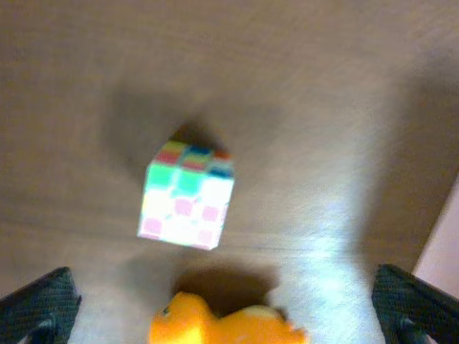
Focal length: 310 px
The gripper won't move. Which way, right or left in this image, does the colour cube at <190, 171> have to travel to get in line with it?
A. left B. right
B. right
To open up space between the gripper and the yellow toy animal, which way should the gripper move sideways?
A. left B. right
B. right
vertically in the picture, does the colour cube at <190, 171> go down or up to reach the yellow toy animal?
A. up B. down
B. down
